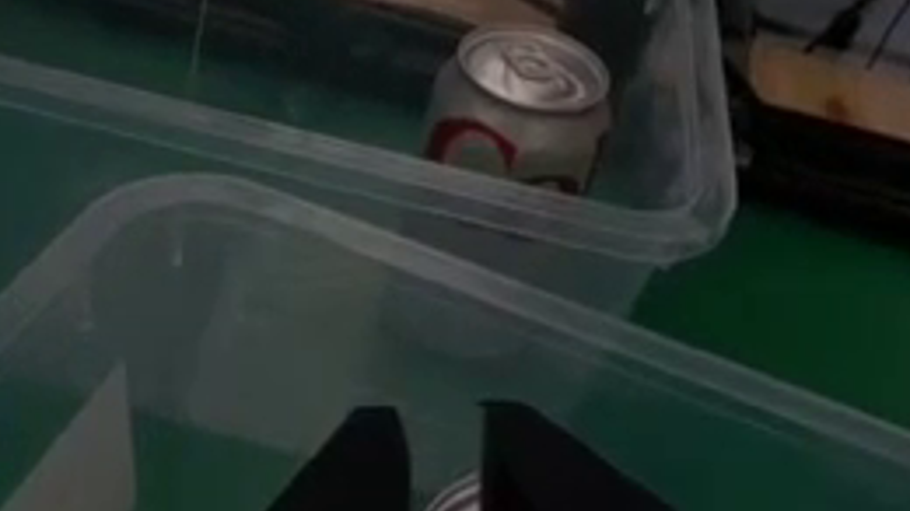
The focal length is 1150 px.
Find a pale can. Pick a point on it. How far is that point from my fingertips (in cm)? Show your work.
Where the fingertips would meet: pixel (416, 449), depth ≈ 10.9 cm
Pale can: pixel (523, 82), depth ≈ 39.7 cm
Ahead = object depth - fingertip depth = 39.7 - 10.9 = 28.8 cm
Right of the fingertips ≈ 6.5 cm
Down from the fingertips ≈ -7.8 cm
Straight-line distance = √(ahead² + right² + down²) = √(28.8² + 6.5² + (-7.8)²) = 30.5 cm
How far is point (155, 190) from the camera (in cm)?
28.9
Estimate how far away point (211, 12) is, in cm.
50.9
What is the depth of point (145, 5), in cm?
50.9
